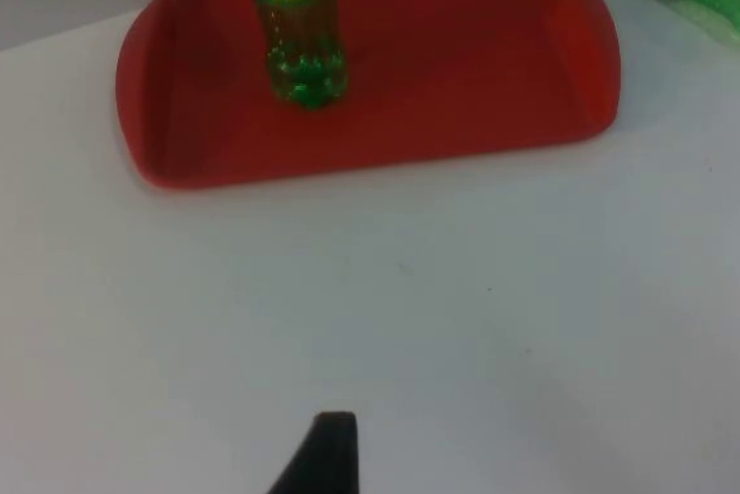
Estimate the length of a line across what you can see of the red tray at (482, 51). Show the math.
Physical span ≈ 38.1 cm
Edges: (117, 96), (615, 34)
Apparent span = √((615 - 117)² + (96 - 34)²) = 502 px
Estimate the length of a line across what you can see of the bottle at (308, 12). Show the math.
Physical span ≈ 5.4 cm
Edges: (261, 19), (336, 9)
Apparent span = √((336 - 261)² + (19 - 9)²) = 76 px
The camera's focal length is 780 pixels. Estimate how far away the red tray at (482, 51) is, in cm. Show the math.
Distance from the camera = focal length · physical span / apparent span = 780 · 38.1 / 502 = 59.2 cm
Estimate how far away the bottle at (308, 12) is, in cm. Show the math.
Distance from the camera = focal length · physical span / apparent span = 780 · 5.4 / 76 = 55.4 cm
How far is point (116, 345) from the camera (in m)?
0.49
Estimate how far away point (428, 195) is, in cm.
55.1
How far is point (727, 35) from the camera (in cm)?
64.4
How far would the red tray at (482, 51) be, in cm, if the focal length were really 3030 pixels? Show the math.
Distance from the camera = focal length · physical span / apparent span = 3030 · 38.1 / 502 = 230.0 cm
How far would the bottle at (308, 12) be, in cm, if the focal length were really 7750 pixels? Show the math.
Distance from the camera = focal length · physical span / apparent span = 7750 · 5.4 / 76 = 550.7 cm
